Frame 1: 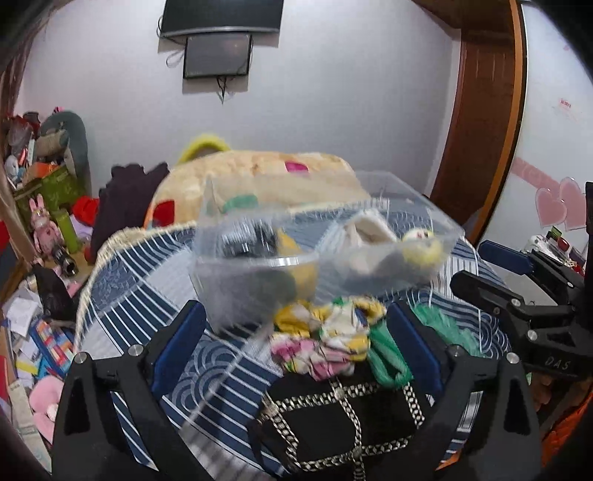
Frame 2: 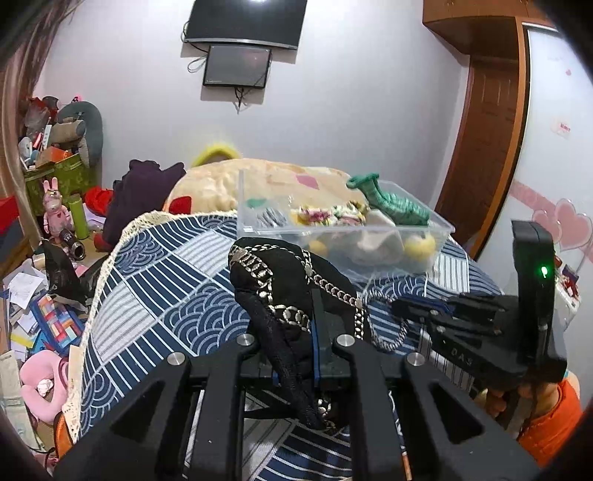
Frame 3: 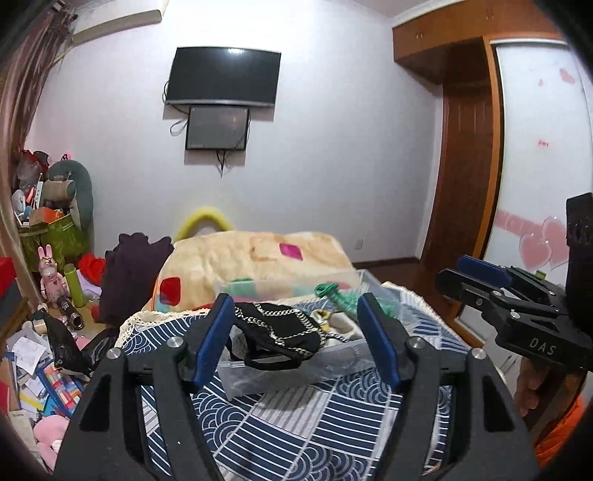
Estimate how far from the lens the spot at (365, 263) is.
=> 2132 mm.
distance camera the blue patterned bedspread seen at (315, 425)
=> 190 mm.
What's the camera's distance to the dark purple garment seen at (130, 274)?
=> 580 mm.
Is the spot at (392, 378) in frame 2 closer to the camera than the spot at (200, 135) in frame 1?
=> Yes.
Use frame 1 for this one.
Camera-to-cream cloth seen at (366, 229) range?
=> 223 mm.
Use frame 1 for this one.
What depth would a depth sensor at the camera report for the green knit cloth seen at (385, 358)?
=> 132 mm.
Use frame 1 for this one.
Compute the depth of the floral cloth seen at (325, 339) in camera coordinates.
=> 139 mm.
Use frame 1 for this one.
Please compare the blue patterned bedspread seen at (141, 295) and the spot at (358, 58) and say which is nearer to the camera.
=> The blue patterned bedspread seen at (141, 295).
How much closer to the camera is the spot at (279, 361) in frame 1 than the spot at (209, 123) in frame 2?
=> 1130 mm.
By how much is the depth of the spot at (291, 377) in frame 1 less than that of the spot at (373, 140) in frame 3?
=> 1582 mm.
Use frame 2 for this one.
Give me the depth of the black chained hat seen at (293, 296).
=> 94 mm.
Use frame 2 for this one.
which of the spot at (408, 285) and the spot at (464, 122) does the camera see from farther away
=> The spot at (464, 122).
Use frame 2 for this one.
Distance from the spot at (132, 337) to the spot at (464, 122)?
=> 2675 mm.
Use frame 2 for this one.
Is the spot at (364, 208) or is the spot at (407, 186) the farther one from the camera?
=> The spot at (407, 186).
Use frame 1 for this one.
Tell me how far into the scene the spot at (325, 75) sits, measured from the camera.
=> 1263 mm.
